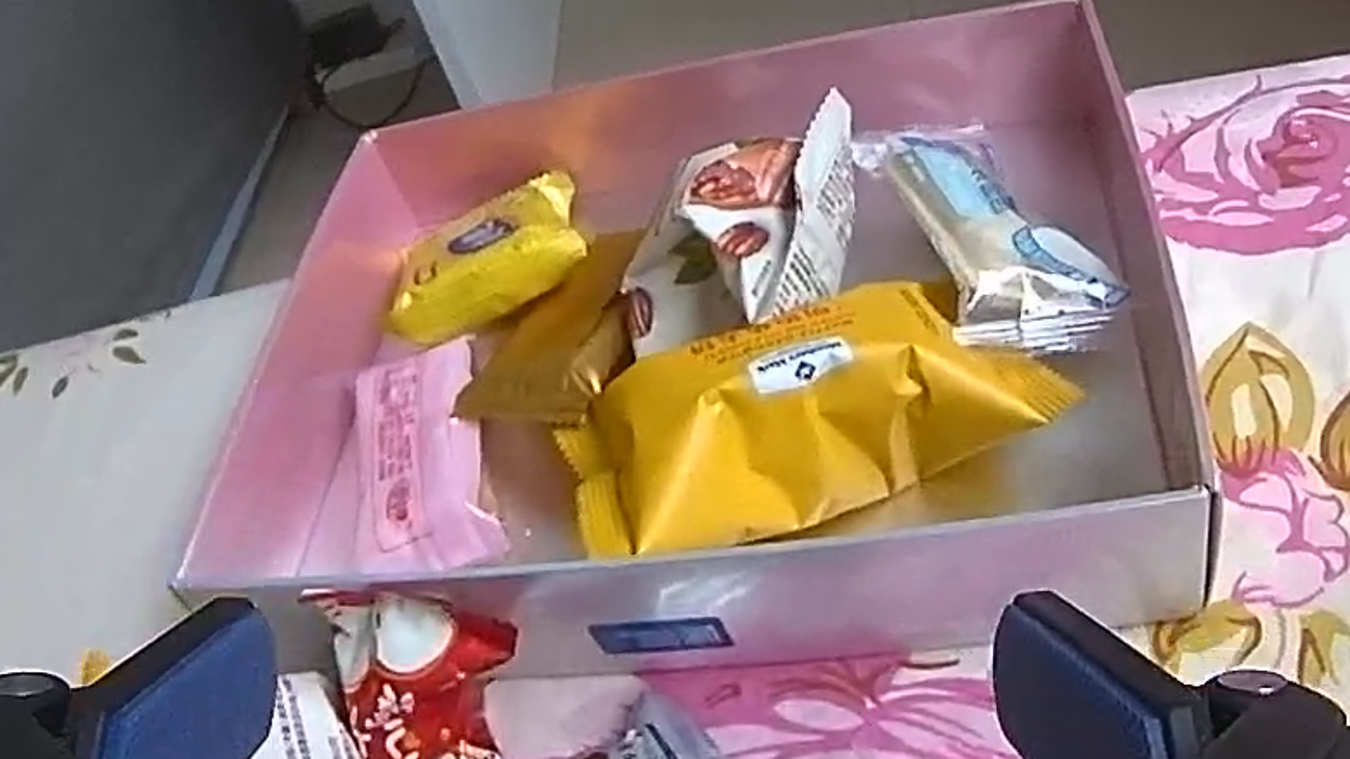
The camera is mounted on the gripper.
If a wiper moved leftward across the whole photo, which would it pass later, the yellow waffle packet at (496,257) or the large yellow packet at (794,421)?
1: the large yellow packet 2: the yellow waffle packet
2

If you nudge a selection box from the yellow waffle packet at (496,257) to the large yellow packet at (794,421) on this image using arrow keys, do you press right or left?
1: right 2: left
1

